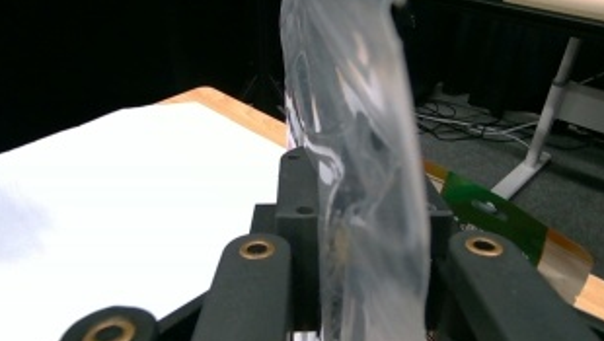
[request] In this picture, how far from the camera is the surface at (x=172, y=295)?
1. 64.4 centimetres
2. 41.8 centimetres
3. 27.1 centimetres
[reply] 2
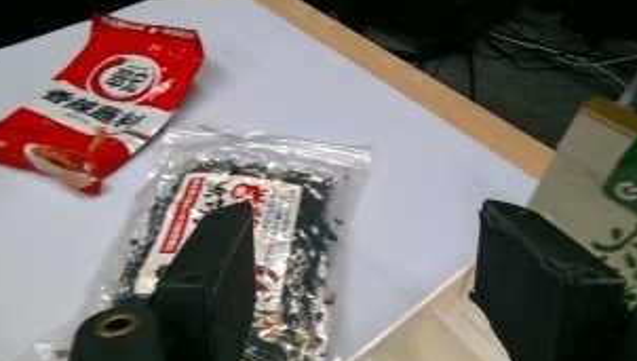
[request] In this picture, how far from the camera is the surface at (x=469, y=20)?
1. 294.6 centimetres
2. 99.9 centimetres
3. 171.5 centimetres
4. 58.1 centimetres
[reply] 3
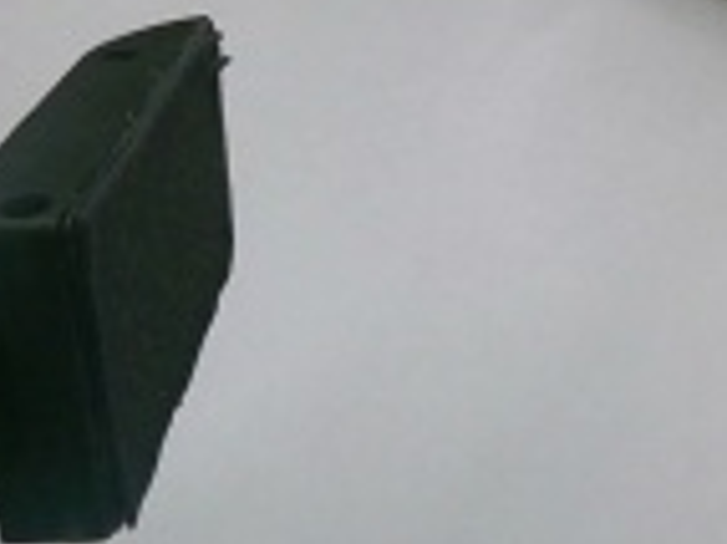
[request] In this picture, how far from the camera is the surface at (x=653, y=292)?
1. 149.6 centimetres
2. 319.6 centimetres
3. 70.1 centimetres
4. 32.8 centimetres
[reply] 4
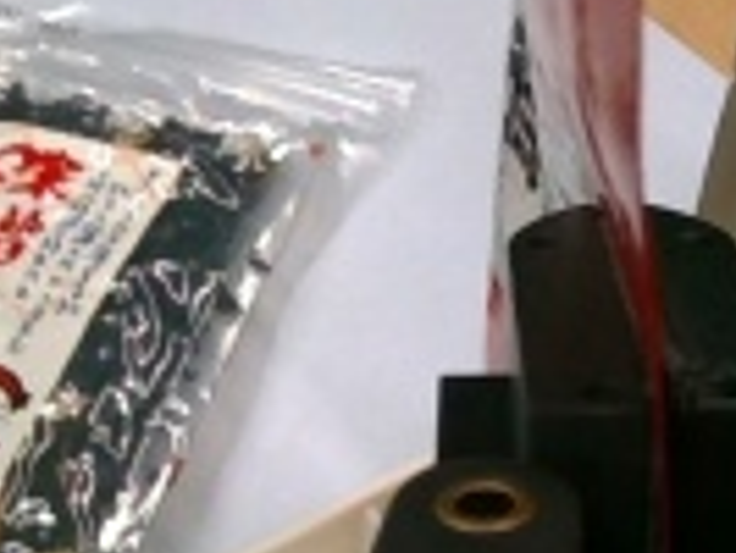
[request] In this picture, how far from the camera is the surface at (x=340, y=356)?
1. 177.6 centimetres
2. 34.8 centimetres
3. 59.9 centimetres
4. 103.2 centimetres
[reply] 2
